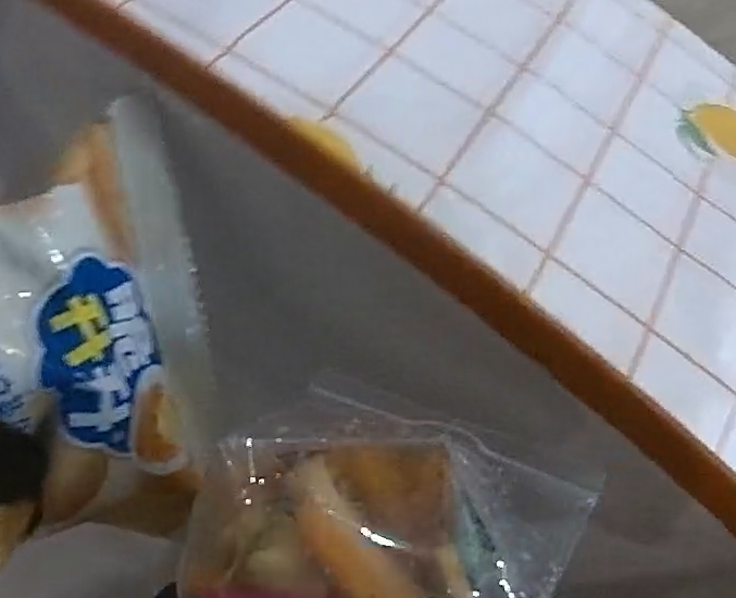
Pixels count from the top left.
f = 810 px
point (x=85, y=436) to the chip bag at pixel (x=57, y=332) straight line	2.1 cm
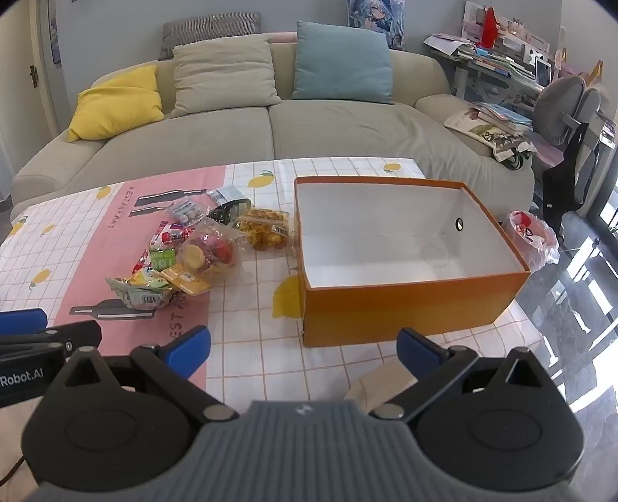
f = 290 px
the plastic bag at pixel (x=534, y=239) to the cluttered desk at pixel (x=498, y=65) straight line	78.5 cm
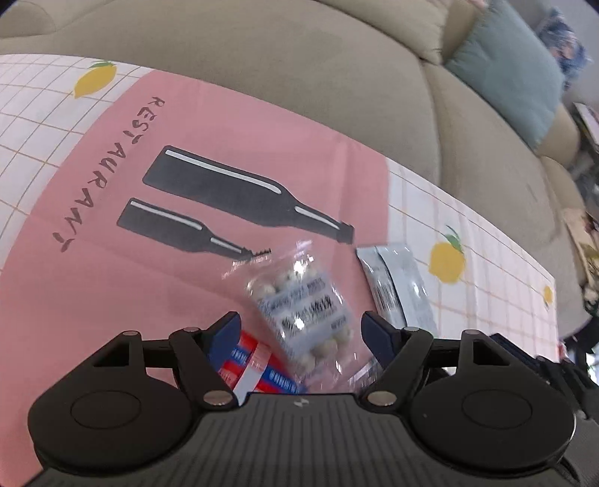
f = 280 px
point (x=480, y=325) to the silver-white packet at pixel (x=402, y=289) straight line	13.3 cm
